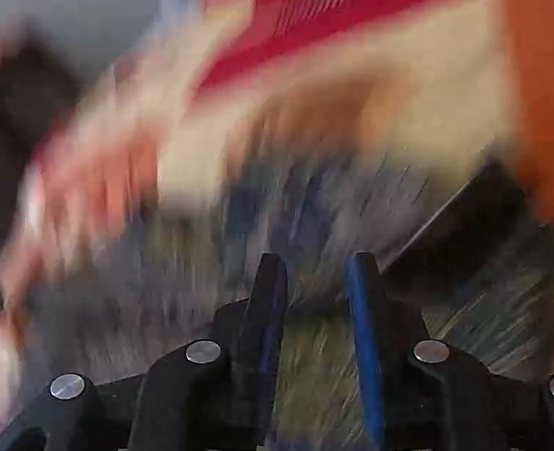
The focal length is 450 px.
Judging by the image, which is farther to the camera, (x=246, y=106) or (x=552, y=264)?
(x=246, y=106)

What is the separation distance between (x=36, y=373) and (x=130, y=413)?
1.257 feet

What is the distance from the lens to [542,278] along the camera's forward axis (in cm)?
16.8

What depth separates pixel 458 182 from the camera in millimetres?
210

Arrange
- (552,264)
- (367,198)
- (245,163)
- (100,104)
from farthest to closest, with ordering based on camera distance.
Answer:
(100,104)
(245,163)
(367,198)
(552,264)

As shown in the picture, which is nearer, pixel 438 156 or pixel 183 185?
pixel 438 156

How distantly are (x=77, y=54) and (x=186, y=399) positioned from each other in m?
2.042

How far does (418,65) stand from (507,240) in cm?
13.5

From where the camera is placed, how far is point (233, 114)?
35.0cm

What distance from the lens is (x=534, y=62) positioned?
0.208m

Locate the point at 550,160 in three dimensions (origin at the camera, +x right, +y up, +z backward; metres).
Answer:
(0.136, 0.028, -0.190)

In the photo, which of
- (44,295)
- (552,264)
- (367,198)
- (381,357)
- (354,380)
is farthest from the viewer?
(44,295)

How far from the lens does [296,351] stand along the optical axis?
230 millimetres

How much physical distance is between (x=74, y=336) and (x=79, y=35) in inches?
66.46

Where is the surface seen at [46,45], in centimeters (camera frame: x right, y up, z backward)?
(-109.6, 78.2, -174.6)

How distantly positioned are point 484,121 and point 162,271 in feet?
0.841

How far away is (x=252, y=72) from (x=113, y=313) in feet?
0.795

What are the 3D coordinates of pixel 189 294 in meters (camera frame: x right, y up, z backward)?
(-0.062, -0.051, -0.313)

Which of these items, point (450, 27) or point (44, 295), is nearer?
point (450, 27)

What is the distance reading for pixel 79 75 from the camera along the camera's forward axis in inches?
72.82

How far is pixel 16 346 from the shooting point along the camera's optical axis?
0.426 m

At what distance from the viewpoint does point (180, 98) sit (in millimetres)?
442

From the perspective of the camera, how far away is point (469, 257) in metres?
0.190
